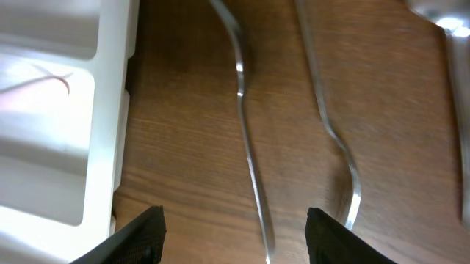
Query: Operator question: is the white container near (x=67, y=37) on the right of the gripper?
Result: No
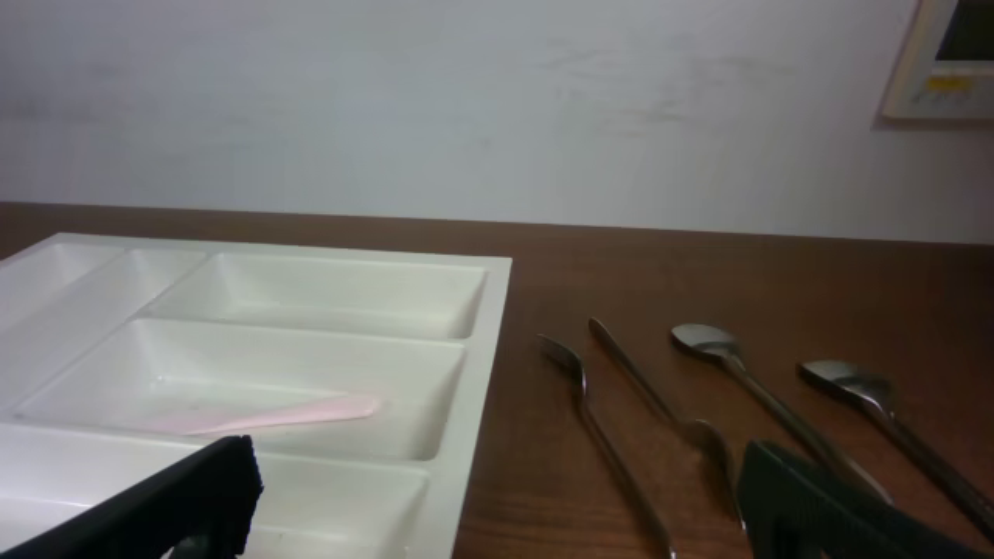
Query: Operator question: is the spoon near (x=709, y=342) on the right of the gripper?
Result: Yes
